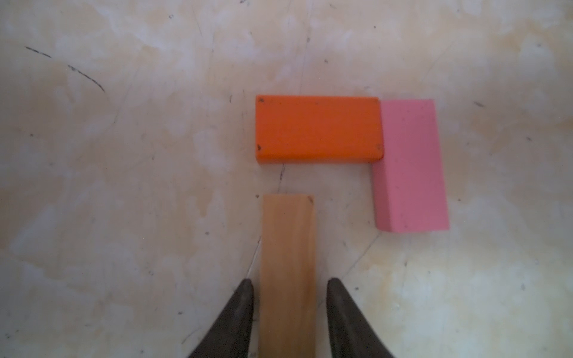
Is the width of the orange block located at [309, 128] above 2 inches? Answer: no
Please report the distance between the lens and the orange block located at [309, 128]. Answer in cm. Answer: 9.4 centimeters
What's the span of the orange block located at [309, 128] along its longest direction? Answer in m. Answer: 0.060 meters
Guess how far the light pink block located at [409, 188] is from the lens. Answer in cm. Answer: 9.4 centimeters
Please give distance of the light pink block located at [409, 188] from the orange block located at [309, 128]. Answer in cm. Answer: 5.3 centimeters
